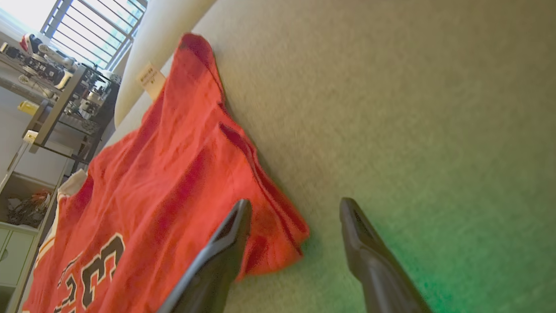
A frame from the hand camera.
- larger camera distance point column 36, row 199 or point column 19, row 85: point column 19, row 85
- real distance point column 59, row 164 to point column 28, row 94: 0.98m
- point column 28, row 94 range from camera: 2.56m
